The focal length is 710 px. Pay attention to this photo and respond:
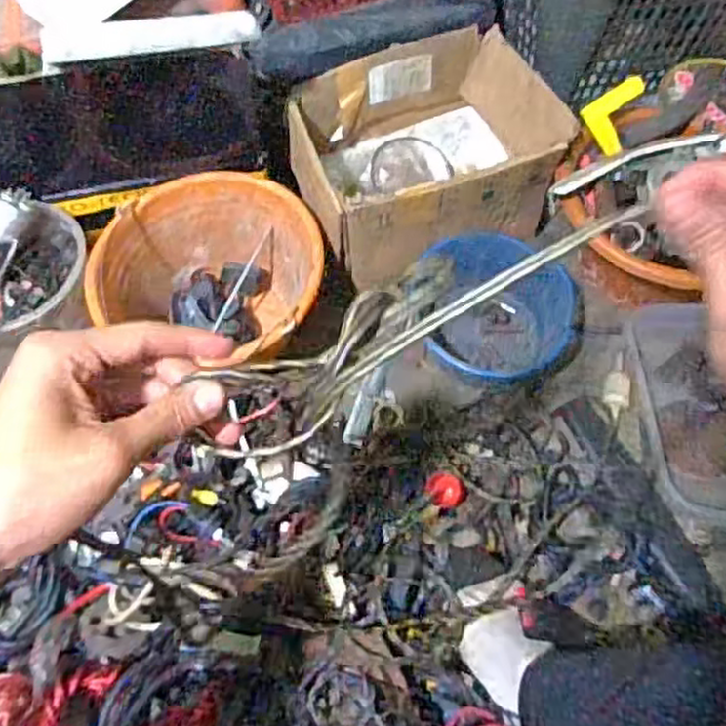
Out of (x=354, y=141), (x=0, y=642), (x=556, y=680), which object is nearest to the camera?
(x=556, y=680)

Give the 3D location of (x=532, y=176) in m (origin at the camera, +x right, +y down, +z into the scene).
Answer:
(0.198, -0.223, 0.816)

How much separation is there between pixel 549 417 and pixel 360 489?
0.245 metres

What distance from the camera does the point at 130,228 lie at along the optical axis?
801 mm

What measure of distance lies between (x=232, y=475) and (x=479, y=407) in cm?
29.5

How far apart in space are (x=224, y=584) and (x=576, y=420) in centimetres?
42.4

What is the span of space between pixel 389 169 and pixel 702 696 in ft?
2.128

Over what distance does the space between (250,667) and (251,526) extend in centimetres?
12.0

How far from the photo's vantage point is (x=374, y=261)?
2.678 ft

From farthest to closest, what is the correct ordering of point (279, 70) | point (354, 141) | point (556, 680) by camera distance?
point (354, 141) > point (279, 70) > point (556, 680)

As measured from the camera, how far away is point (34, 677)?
0.696 m

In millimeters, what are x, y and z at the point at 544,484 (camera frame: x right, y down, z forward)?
(195, 122, 815)

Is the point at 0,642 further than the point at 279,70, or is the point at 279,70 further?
the point at 279,70

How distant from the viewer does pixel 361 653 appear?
0.695m

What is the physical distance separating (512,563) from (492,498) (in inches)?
2.63

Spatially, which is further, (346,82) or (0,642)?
(346,82)

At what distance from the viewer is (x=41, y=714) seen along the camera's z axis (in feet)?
2.268

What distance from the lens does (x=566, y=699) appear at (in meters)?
0.670

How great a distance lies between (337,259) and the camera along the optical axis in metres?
0.834

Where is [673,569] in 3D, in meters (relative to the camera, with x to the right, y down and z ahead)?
(0.305, 0.193, 0.765)

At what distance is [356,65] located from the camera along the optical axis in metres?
0.844

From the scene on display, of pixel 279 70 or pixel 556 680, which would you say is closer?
pixel 556 680

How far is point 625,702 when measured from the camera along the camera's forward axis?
0.637 metres
